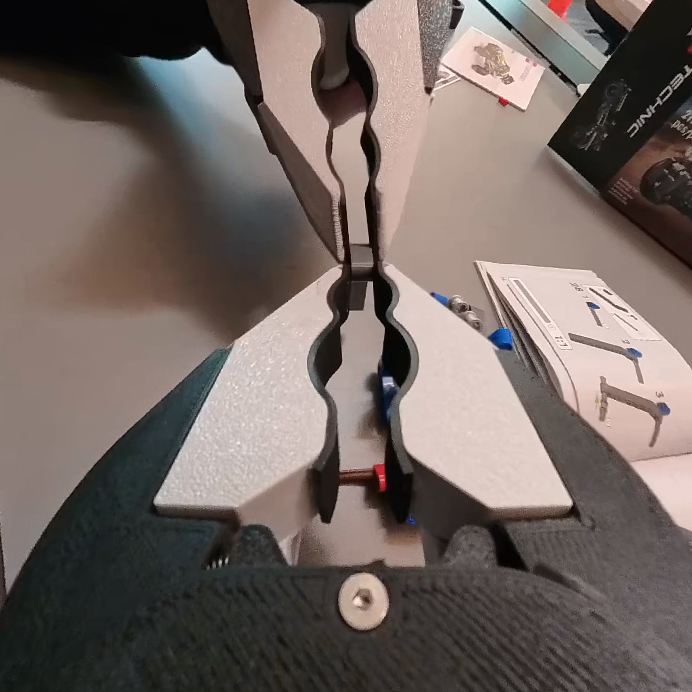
Q: How far away from the viewer does the spot at pixel <510, 82> sit, in m?
A: Approximately 0.434 metres
Q: Is the spot at pixel <576, 47> less than 1.3 metres out from the lens? True or false?
A: True
Q: Tell me: the spot at pixel <458, 81> or the spot at pixel <35, 437>, which is nearer the camera?
A: The spot at pixel <35, 437>
